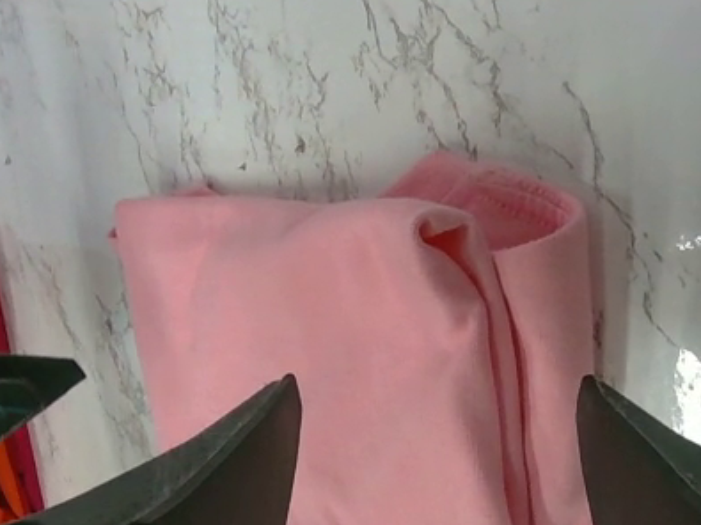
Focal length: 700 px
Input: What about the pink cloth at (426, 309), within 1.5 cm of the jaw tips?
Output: No.
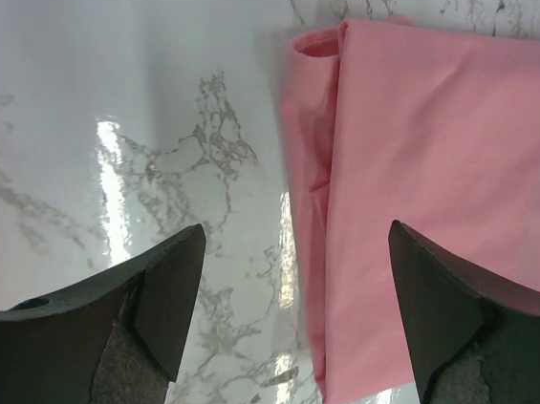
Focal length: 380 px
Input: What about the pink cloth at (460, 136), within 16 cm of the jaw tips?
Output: Yes.
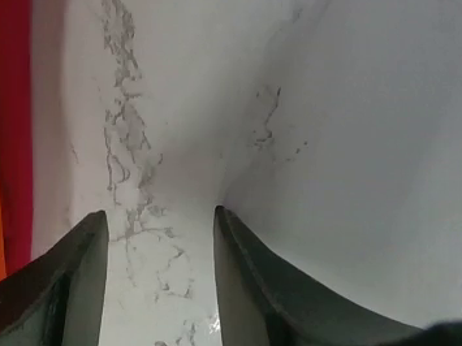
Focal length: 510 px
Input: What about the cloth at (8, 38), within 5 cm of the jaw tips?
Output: No.
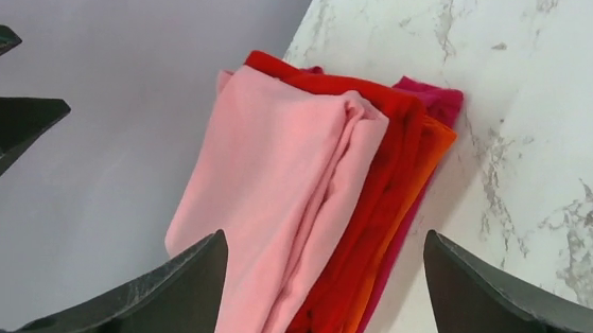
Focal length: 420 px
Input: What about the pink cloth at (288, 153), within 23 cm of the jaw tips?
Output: Yes.
